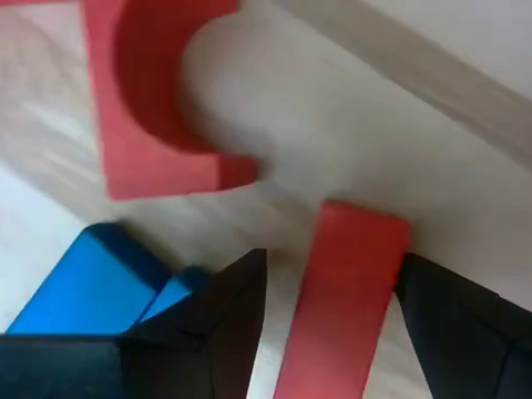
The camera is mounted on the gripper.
For alignment with the blue block seen at (92, 299), is a left correction of the hand required? Yes or no? Yes.
Compute the x-y correction (gripper frame, no approach) needed to point the gripper at the red block seen at (360, 243). Right: 0.6 centimetres and up: 1.1 centimetres.
